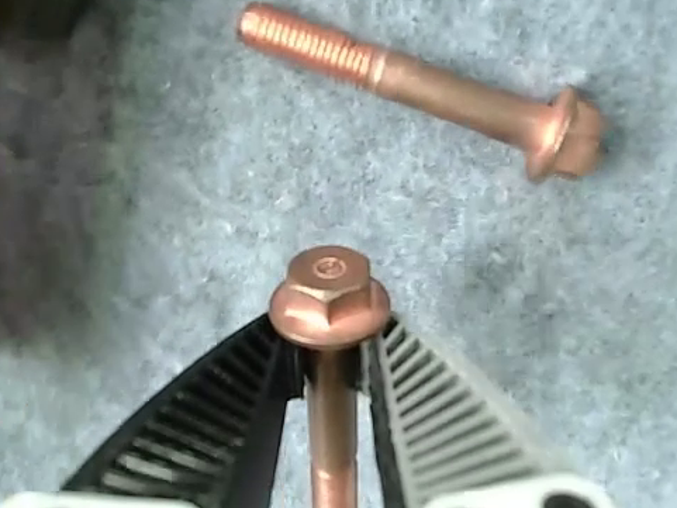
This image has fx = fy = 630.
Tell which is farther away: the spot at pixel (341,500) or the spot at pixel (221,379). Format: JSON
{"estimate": "spot at pixel (341,500)"}
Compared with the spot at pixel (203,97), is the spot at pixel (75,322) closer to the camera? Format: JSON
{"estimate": false}
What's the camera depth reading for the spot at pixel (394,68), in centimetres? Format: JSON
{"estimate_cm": 12.3}
